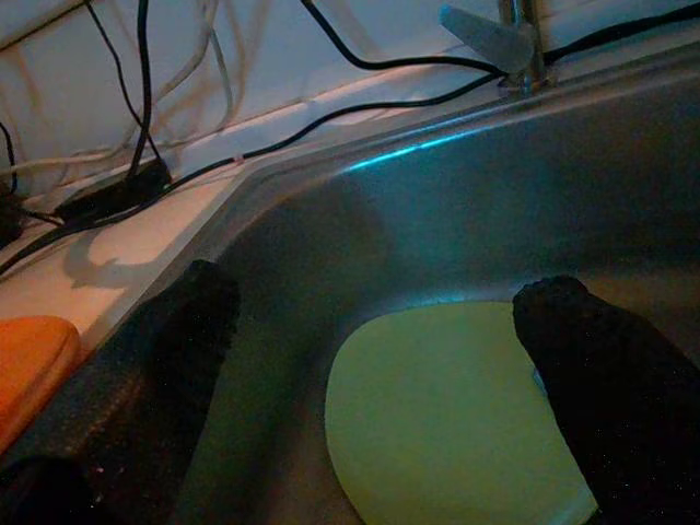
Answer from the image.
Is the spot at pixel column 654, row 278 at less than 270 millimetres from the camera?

No

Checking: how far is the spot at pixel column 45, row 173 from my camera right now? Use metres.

That's 0.579 metres.

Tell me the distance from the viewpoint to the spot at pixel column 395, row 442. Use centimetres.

Depth: 32.0 centimetres.

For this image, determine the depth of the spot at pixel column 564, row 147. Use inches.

Depth: 12.4 inches.

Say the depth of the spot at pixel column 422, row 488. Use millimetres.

Roughly 289 millimetres.

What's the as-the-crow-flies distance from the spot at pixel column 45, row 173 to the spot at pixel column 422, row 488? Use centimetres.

The distance is about 60.4 centimetres.

